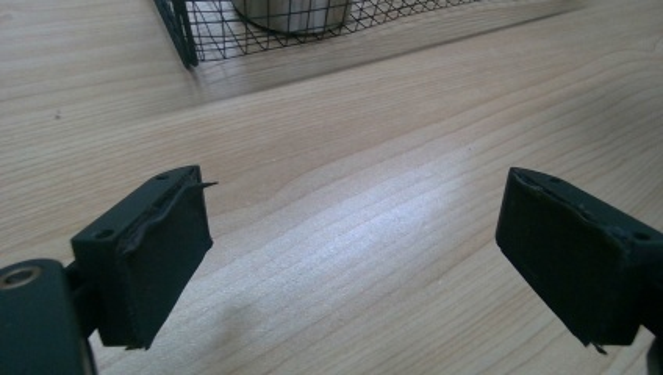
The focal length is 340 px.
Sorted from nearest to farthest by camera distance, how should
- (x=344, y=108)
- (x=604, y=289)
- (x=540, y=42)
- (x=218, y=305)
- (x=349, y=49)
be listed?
(x=604, y=289) < (x=218, y=305) < (x=344, y=108) < (x=349, y=49) < (x=540, y=42)

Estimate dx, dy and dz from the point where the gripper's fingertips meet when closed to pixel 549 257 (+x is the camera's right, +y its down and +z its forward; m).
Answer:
(0.041, 0.014, -0.033)

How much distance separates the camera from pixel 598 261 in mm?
65

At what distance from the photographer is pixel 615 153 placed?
216 mm

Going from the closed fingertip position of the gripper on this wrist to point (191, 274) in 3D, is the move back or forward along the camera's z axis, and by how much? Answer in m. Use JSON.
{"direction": "back", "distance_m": 0.018}

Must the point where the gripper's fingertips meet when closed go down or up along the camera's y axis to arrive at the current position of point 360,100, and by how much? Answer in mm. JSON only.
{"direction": "up", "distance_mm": 55}

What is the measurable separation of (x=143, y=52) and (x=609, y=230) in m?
0.23

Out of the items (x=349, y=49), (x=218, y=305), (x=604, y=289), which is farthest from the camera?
(x=349, y=49)

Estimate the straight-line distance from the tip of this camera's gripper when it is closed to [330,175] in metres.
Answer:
0.07

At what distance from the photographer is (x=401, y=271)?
0.503 feet

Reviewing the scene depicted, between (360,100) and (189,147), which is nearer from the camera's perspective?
(189,147)

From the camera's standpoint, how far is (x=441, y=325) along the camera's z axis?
0.469ft

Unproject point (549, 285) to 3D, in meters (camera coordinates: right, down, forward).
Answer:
(0.051, 0.023, 0.079)

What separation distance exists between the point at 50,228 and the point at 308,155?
0.12 metres

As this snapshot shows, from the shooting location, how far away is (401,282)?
5.93 inches

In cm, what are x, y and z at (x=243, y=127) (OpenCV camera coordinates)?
(-4.8, -3.3, 18.3)

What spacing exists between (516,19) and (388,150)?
0.661ft

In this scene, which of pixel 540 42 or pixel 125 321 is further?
pixel 540 42

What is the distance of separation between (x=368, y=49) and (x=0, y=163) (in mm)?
211

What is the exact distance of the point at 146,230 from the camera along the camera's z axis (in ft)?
0.23

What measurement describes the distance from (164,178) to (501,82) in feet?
0.76

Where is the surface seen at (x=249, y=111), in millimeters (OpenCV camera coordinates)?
(-46, -43, 190)

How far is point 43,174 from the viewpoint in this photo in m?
0.15

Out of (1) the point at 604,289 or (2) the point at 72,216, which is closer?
(1) the point at 604,289

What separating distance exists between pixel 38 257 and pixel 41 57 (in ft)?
0.41

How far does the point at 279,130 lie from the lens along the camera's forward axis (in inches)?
7.32

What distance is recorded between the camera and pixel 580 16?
30.8 centimetres
